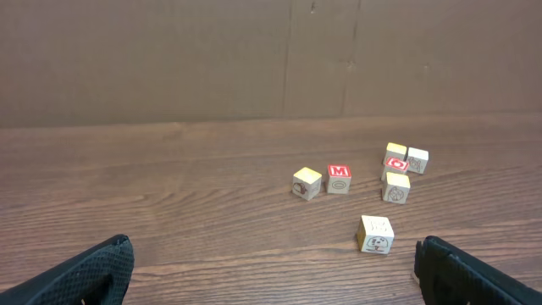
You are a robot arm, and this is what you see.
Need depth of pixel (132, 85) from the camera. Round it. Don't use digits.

fifty-six centimetres

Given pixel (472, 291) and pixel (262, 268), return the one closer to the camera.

pixel (472, 291)

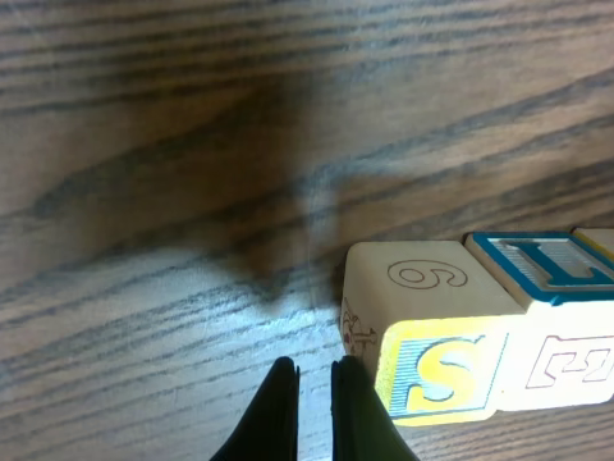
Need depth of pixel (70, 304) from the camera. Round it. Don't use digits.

ten centimetres

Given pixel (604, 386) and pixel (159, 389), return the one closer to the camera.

pixel (604, 386)

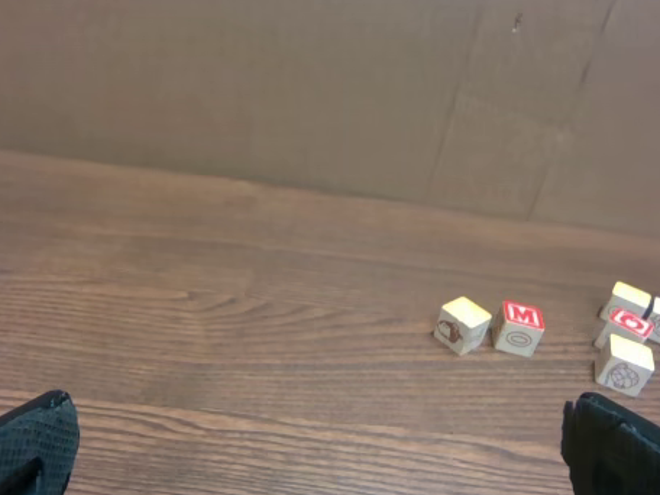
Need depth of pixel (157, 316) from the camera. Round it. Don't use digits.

thirty-six centimetres

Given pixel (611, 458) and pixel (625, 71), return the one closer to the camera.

pixel (611, 458)

